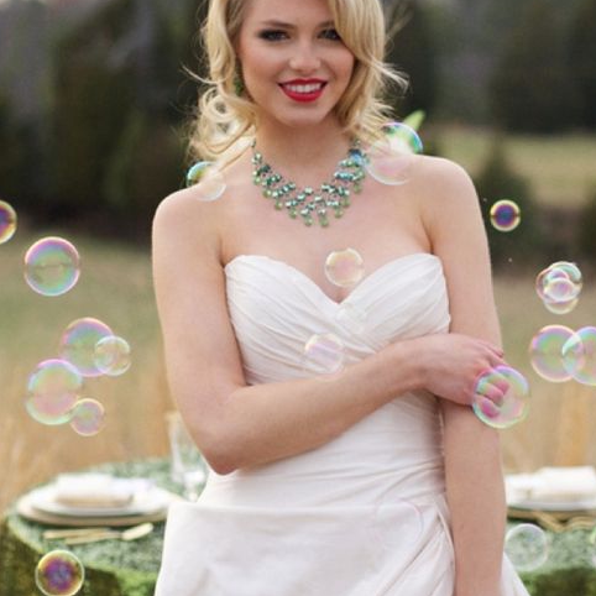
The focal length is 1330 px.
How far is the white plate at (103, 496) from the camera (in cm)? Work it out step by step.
Opposite edges: (18, 501), (171, 500)
Physical size ~ 37.4 cm
Size in pixels = sqrt((171 - 18)**2 + (501 - 500)**2) = 153 px
Distance = focal length * physical size / size in pixels = 1330 * 37.4 / 153 = 325.1 cm
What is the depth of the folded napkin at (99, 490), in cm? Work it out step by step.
Opposite edges: (55, 490), (135, 490)
Physical size ~ 19.7 cm
Size in pixels = 135 - 55 = 80 px
Distance = focal length * physical size / size in pixels = 1330 * 19.7 / 80 = 327.5 cm
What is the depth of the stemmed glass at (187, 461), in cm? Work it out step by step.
Opposite edges: (178, 414), (184, 497)
Physical size ~ 19.5 cm
Size in pixels = sqrt((184 - 178)**2 + (497 - 414)**2) = 83 px
Distance = focal length * physical size / size in pixels = 1330 * 19.5 / 83 = 312.5 cm
